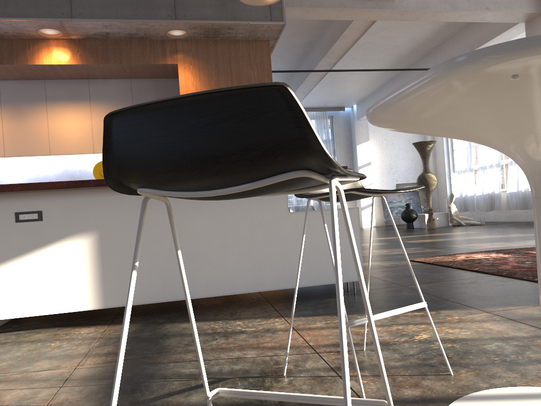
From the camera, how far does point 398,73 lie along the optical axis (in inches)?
463

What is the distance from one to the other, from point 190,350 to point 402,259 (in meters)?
3.72

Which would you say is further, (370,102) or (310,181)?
(370,102)

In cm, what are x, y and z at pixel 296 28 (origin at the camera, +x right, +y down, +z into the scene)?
(10, -333, 845)

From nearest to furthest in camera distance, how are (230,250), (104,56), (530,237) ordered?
(230,250)
(104,56)
(530,237)

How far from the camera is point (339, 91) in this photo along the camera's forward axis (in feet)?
43.1

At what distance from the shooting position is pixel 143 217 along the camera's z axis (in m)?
0.82

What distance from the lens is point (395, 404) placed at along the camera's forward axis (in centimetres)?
154

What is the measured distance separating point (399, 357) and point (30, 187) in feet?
7.94

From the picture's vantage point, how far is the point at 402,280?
4026mm

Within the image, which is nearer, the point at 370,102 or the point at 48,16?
the point at 48,16

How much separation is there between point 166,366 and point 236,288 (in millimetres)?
1214

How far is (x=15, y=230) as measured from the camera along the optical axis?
119 inches

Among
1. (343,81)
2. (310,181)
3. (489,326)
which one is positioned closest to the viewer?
(310,181)

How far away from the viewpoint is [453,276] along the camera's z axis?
408 cm

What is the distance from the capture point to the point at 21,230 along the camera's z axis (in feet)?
9.93

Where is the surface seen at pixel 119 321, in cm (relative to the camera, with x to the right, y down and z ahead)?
(-117, 74, 321)

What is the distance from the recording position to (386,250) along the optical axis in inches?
270

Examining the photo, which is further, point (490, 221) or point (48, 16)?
point (490, 221)

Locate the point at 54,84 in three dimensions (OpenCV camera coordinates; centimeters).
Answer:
(-280, -153, 554)

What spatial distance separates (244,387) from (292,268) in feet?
5.40

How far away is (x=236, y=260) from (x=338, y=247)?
8.82 ft

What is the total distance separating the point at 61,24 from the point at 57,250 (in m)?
2.81
